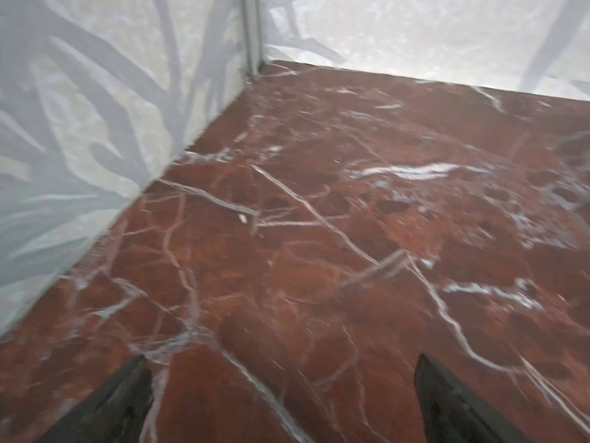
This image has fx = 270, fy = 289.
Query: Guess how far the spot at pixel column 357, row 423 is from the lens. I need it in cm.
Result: 13.5 cm
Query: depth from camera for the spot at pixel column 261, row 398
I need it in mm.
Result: 140 mm
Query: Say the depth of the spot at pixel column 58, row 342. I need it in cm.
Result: 15.4 cm
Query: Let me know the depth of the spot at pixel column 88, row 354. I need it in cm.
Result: 15.1 cm
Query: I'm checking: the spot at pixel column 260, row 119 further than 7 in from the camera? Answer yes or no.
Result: Yes
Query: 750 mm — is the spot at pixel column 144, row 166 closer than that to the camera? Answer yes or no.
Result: Yes
